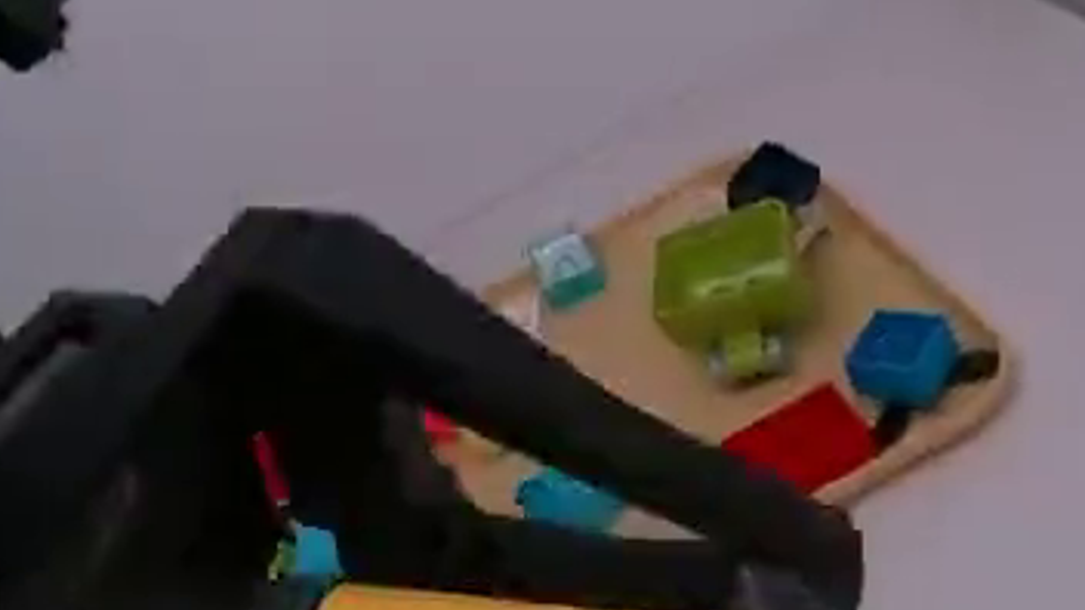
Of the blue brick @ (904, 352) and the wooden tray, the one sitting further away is the wooden tray.
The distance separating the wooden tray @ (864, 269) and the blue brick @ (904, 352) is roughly four inches.
